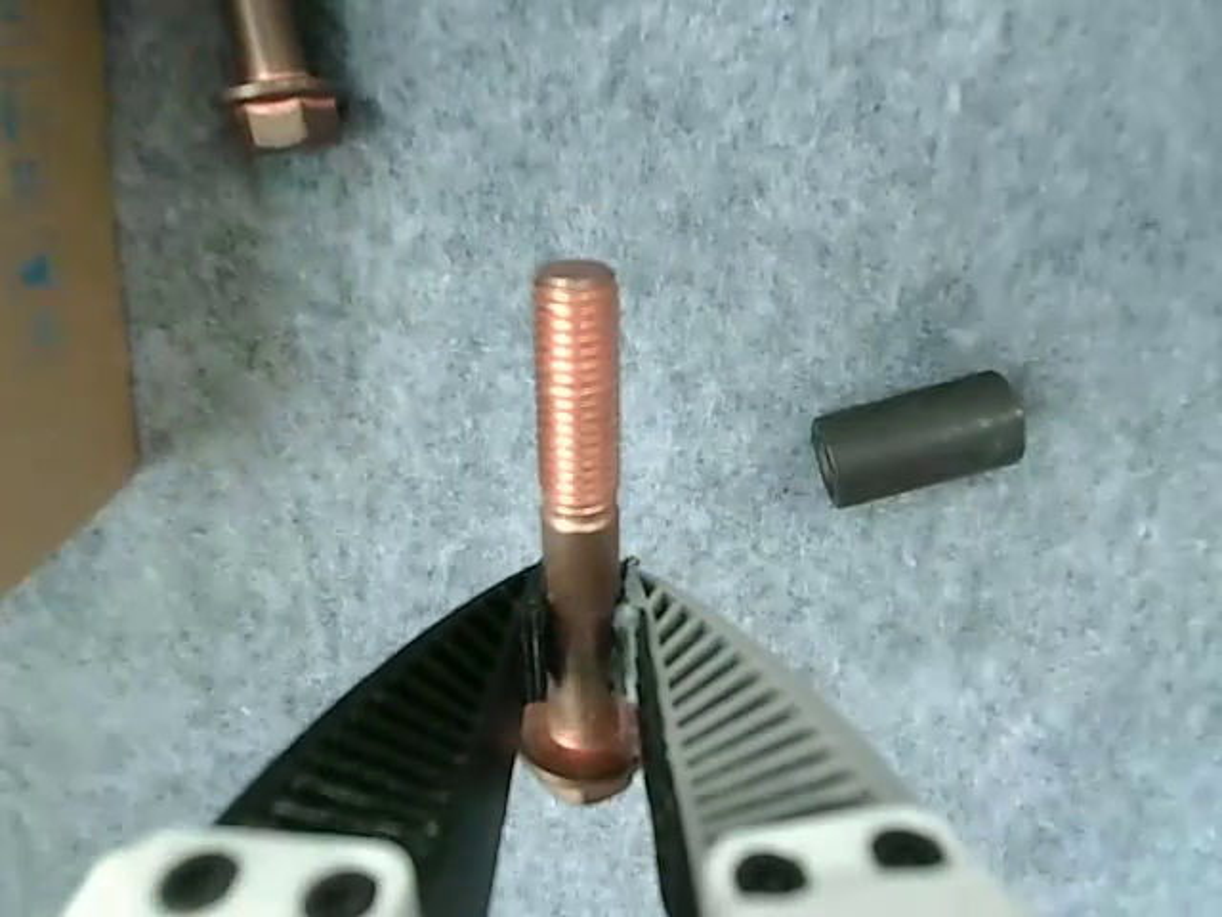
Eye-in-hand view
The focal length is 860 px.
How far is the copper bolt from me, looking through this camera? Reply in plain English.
0.106 m from the camera.
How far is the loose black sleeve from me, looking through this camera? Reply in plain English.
0.154 m from the camera.
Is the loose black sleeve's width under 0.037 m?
yes
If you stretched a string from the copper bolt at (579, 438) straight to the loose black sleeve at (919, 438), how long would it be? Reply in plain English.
~0.075 m
